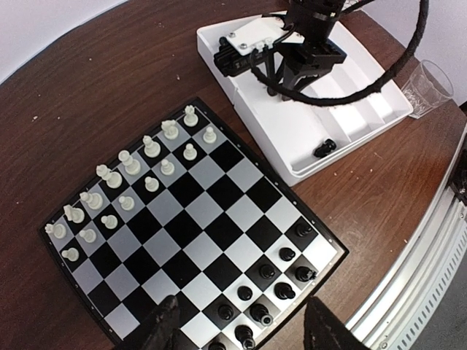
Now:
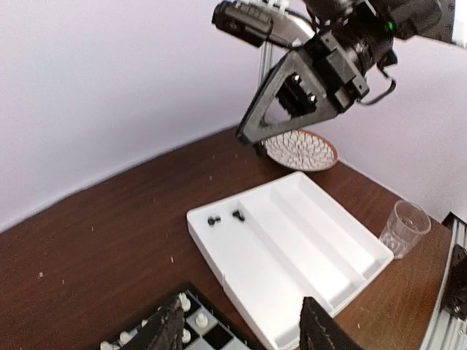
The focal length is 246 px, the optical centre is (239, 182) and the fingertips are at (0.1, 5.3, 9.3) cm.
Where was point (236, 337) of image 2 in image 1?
[247, 157]
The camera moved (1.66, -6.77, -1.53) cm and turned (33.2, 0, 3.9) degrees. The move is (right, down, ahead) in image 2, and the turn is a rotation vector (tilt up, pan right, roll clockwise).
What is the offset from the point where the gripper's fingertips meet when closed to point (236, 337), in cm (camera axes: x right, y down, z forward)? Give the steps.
Same point in image 1: (247, 157)
Lens distortion: too large to triangulate
Depth ≈ 28.0 cm
Right of the camera ≈ -0.4 cm
Down from the camera ≈ 20.3 cm
Offset = (right, down, depth) - fingertips = (-0.4, 20.3, 28.0) - (0.1, 5.3, 9.3) = (-0.5, 15.0, 18.7) cm
Between the fingers? no
